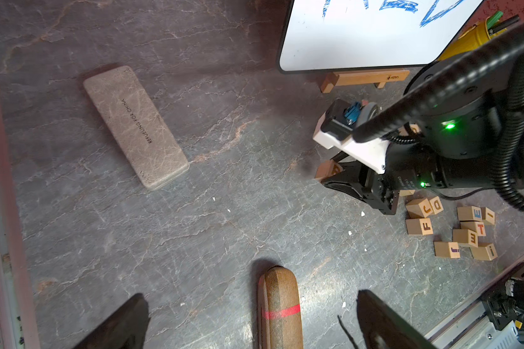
How far left or right, up or down, and forward or back must the fingertips move to reach the wooden stand near (x=338, y=78)? Measure in meters.

right: 0.16 m; up: 0.07 m; forward: 0.36 m

Figure out if the end effector must move up or down in its own image frame to point at the whiteboard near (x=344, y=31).

up

The gripper must shift which way to line up with the whiteboard, left or right?

right

In gripper-forward terms, how far away is the whiteboard from the tips? Measure in meters.

approx. 0.34 m

